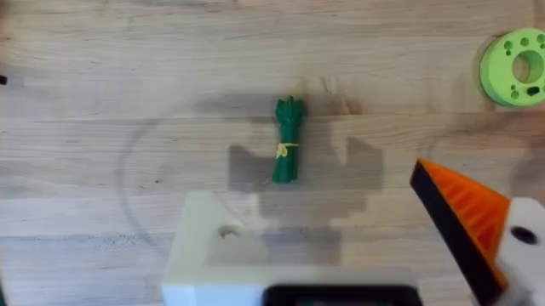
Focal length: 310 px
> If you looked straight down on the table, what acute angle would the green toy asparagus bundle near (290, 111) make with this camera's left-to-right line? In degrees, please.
87°
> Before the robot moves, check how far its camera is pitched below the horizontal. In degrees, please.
85°
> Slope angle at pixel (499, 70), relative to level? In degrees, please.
4°
